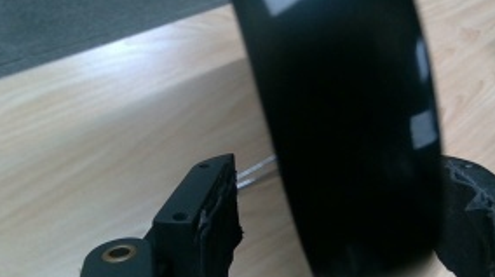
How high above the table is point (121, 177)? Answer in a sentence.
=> Its height is 0mm.
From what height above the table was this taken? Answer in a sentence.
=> The camera is at 305mm.
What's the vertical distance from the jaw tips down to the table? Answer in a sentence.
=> The tips are 210mm up.
